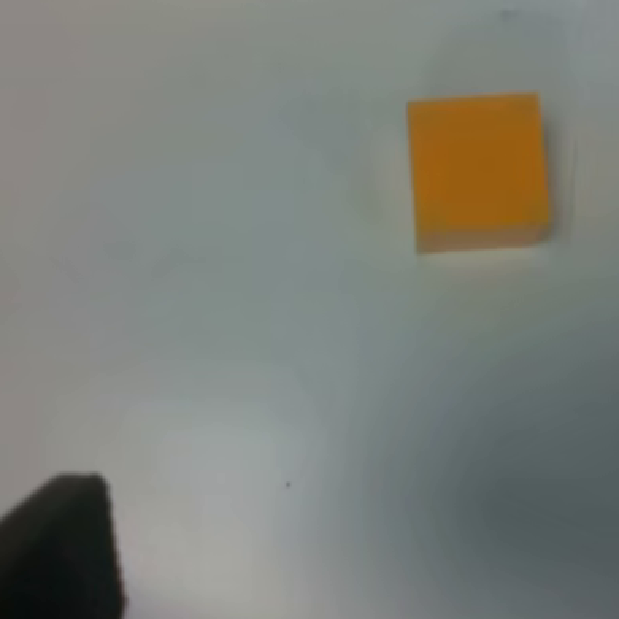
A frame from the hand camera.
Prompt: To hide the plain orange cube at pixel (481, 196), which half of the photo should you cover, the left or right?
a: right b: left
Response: a: right

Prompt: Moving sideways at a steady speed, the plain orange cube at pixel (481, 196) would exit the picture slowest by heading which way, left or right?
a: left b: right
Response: a: left

